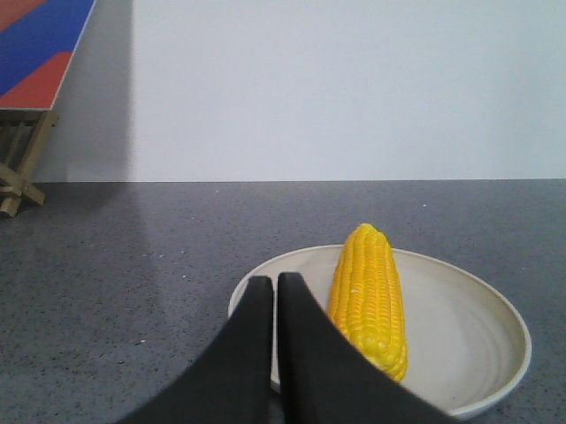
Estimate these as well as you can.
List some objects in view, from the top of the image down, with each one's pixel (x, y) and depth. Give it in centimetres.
- wooden folding chair: [23, 134], 62.3 cm
- yellow corn cob: [365, 305], 26.8 cm
- white plate: [469, 347], 29.4 cm

